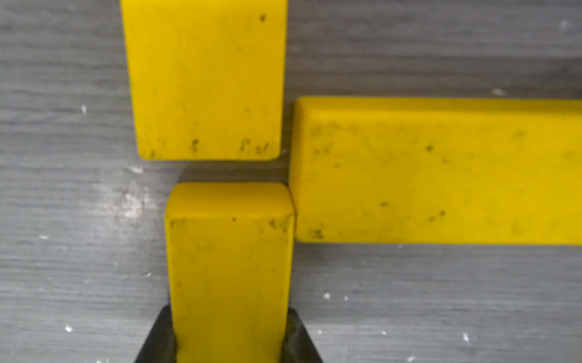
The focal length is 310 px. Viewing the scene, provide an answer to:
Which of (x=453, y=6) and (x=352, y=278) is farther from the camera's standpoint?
(x=352, y=278)

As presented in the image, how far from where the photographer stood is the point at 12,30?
5.6 centimetres

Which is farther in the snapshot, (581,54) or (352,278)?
(352,278)

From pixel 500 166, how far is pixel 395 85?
0.03 metres

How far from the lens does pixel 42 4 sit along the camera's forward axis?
0.180 ft

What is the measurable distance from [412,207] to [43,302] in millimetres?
109

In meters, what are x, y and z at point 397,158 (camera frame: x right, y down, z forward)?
(0.022, -0.005, 0.070)

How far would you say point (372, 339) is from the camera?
0.11 meters

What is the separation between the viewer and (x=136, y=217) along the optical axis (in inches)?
3.15

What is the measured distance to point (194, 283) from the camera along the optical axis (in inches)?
2.91

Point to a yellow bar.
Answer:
(229,265)

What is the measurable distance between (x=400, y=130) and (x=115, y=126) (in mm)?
65

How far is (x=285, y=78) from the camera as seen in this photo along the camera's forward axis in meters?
0.07

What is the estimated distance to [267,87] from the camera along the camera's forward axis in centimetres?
6.0

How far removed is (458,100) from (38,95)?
0.10 m

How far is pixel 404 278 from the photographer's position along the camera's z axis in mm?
100

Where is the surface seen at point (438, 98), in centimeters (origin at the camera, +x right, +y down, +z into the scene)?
(3.4, -1.8, 7.6)
